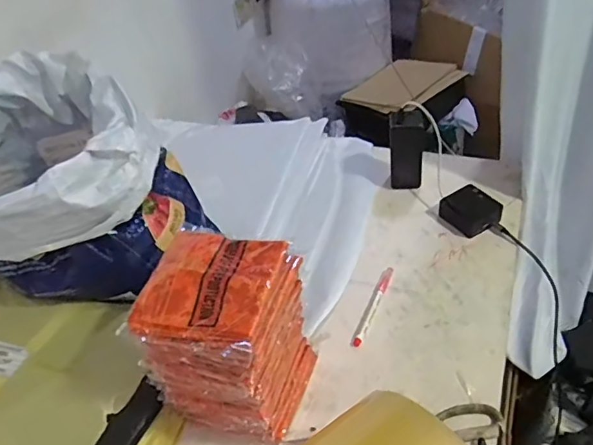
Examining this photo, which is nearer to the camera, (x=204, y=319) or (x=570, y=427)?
(x=204, y=319)

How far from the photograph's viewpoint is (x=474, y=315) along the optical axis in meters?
0.688

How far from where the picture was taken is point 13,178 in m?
0.868

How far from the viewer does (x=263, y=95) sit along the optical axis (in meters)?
1.524

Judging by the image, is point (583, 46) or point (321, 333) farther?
point (583, 46)

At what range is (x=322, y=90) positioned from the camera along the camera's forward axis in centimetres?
173.2

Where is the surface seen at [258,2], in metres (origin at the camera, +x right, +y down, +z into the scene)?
(-0.112, -0.669, 1.606)

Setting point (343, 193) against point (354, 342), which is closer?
point (354, 342)

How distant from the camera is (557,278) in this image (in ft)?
3.377

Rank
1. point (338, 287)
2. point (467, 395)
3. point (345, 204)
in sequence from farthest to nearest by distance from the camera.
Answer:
point (345, 204), point (338, 287), point (467, 395)

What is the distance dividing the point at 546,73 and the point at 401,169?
0.870 feet

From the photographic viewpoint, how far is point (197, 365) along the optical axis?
491 mm

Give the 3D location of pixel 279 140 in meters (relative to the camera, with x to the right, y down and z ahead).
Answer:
(-0.033, -0.166, 1.059)

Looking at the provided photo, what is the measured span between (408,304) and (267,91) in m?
0.956

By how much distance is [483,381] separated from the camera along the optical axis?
1.970 ft

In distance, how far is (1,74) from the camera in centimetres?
72.7

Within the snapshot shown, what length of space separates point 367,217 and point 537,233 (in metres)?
0.380

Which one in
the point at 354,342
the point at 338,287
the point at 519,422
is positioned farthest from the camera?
the point at 519,422

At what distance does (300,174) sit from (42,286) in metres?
0.473

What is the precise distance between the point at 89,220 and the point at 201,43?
2.908ft

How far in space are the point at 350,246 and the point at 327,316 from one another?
13.6 cm

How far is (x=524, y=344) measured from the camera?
38.92 inches

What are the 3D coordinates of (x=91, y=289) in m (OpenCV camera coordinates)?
(-0.274, 0.092, 0.703)
